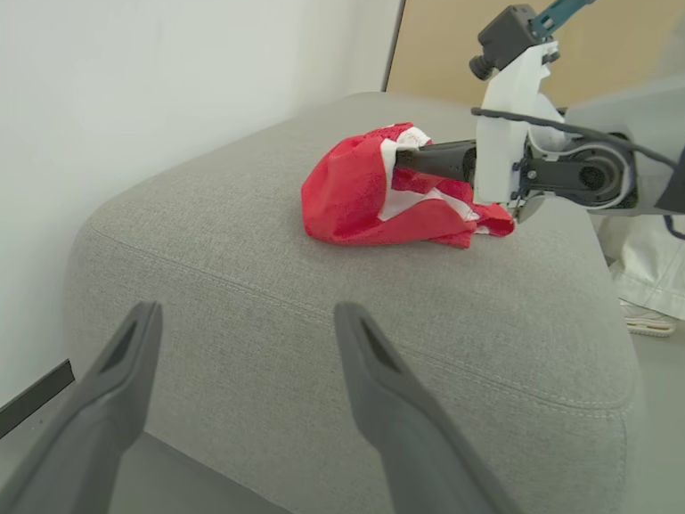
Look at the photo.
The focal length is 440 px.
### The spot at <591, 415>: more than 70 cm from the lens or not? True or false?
False

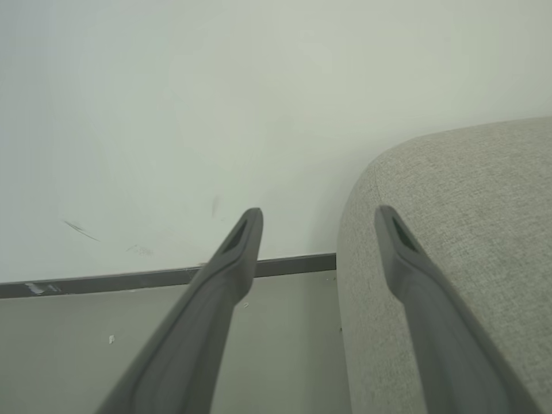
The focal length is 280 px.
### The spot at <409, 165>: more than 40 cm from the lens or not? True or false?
False

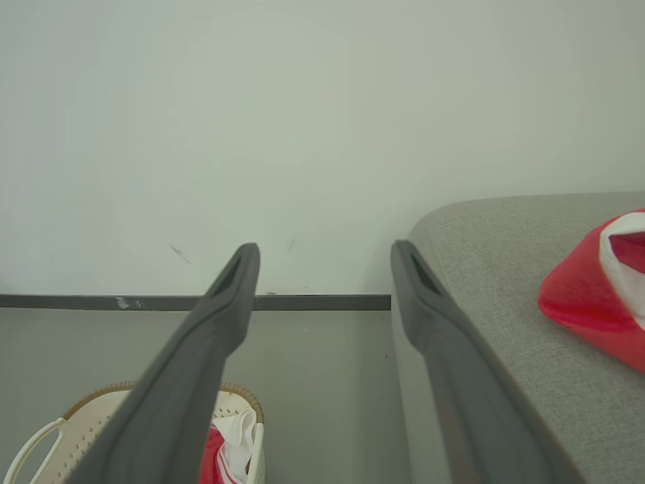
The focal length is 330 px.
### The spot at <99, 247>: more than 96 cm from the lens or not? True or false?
False

